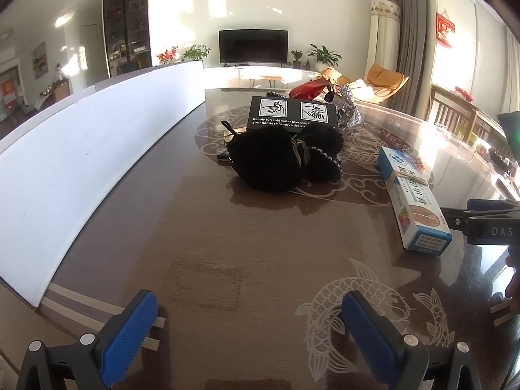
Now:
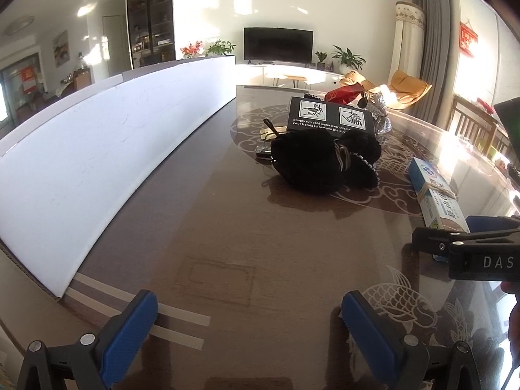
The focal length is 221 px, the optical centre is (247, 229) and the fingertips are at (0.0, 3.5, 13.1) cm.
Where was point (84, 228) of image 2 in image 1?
[54, 240]
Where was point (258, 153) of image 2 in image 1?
[218, 155]
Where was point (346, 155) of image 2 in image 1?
[304, 149]
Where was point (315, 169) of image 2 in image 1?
[272, 166]
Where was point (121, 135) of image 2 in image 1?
[85, 148]
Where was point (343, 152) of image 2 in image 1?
[301, 146]
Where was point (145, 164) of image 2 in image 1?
[111, 175]
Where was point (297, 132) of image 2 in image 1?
[253, 131]
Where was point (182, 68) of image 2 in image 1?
[147, 76]
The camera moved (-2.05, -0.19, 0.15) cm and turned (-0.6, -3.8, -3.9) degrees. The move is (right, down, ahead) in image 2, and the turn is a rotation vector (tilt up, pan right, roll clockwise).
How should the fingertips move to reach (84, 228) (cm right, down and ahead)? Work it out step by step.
In image 1: (54, 240)
Lens distortion: too large to triangulate
Estimated depth ≈ 13.0 cm
Right of the camera ≈ -12.0 cm
Down from the camera ≈ -0.1 cm
From the fingertips = (right, down, depth) - fingertips = (-12.0, -0.1, 13.0) - (0.0, 3.5, 13.1) = (-12.0, -3.6, -0.1) cm
Would closing now pinch that exact spot? no
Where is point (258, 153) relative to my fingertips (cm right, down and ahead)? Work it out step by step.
In image 1: (218, 155)
Lens distortion: too large to triangulate
Estimated depth ≈ 22.0 cm
Right of the camera ≈ 1.1 cm
Down from the camera ≈ -7.9 cm
From the fingertips = (right, down, depth) - fingertips = (1.1, -7.9, 22.0) - (0.0, 3.5, 13.1) = (1.1, -11.4, 8.9) cm
Would closing now pinch that exact spot? no
